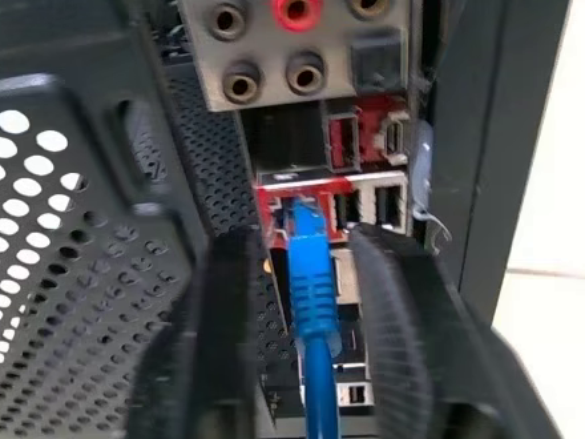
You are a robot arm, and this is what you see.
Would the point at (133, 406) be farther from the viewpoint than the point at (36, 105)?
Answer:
No
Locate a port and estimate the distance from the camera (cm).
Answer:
(299, 209), 11 cm
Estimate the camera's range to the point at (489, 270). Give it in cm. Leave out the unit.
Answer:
13
